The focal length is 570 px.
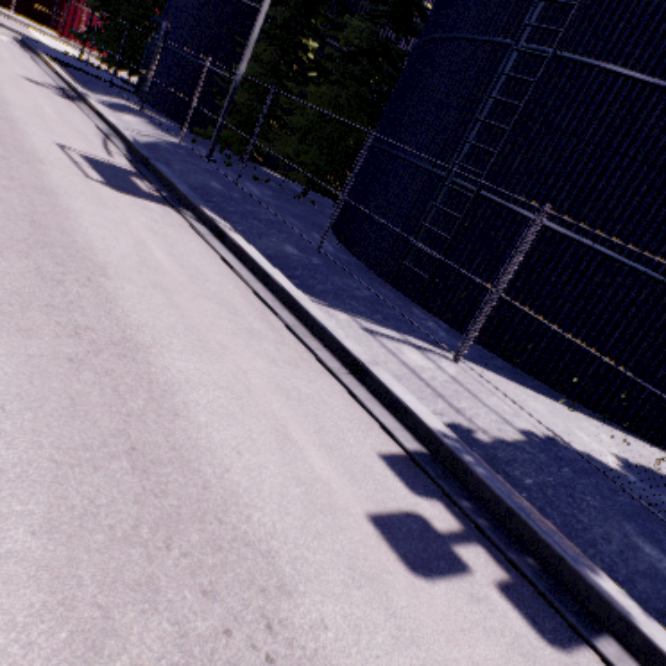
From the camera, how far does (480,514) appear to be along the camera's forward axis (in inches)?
232

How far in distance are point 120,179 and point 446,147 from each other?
764cm

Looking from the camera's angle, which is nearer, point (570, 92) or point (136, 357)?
point (136, 357)

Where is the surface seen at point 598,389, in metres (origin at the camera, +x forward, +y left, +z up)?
(12.09, -5.55, -1.21)

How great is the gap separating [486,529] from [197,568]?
319 centimetres

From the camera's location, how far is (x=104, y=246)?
8300mm

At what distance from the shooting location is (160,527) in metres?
3.81

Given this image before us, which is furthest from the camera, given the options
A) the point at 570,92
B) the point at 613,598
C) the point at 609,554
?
the point at 570,92

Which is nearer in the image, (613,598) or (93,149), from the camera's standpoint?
(613,598)

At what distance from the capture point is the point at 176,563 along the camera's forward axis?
3596 mm

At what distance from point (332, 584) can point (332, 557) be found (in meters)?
0.28

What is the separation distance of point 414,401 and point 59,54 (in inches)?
1312

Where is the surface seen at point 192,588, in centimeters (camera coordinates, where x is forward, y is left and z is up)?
(347, 88, -159)

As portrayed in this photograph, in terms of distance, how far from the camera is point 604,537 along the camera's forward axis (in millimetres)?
6888

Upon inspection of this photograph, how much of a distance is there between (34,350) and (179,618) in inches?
117

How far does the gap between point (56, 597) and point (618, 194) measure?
39.1 feet

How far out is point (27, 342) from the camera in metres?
5.11

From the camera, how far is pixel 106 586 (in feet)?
10.5

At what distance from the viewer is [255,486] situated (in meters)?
4.71

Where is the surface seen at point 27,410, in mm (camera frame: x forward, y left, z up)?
(4276, 2325, -601)

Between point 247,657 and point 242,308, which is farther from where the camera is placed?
point 242,308

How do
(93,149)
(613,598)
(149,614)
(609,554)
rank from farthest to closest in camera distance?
(93,149)
(609,554)
(613,598)
(149,614)

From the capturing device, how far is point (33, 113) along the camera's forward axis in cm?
1480
